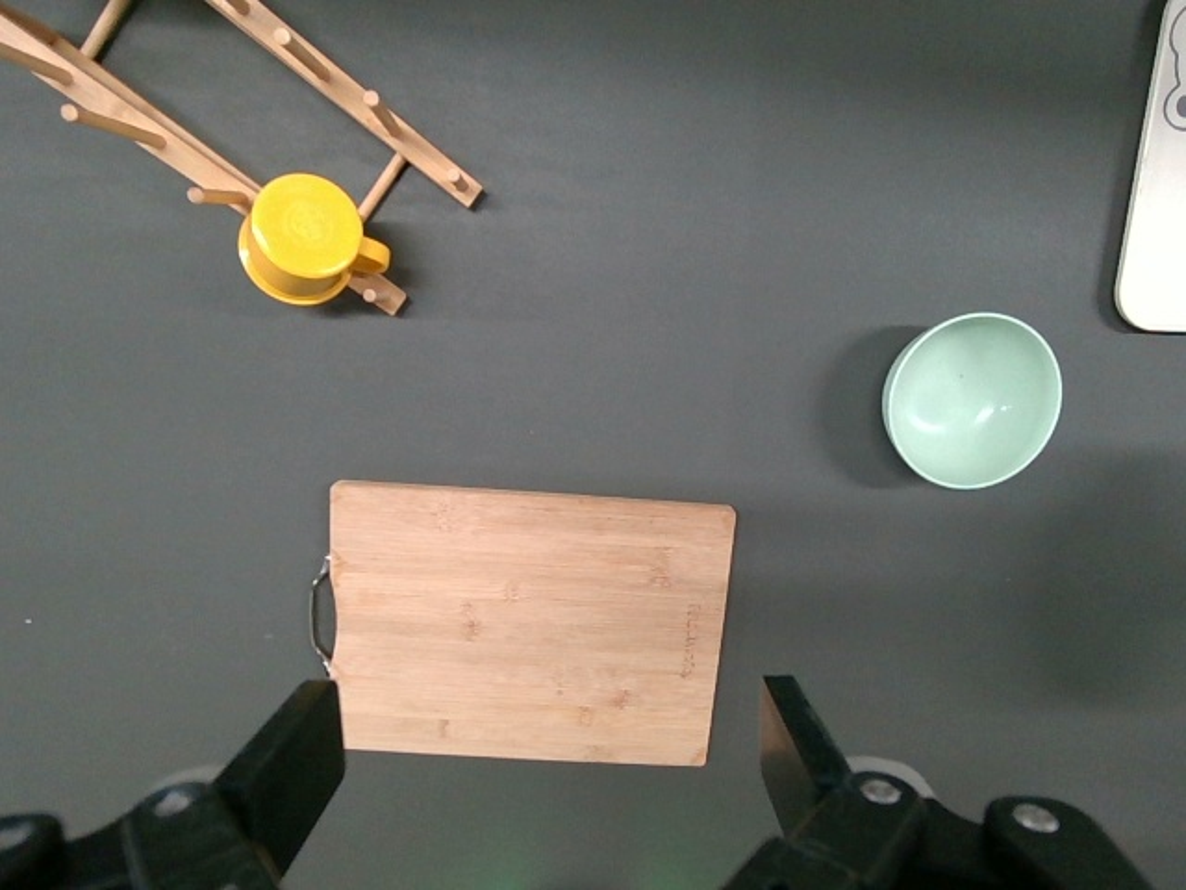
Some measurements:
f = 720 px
[INFO] the wooden cutting board_width: 32 cm
[INFO] the wooden cutting board distance from viewpoint: 61 cm
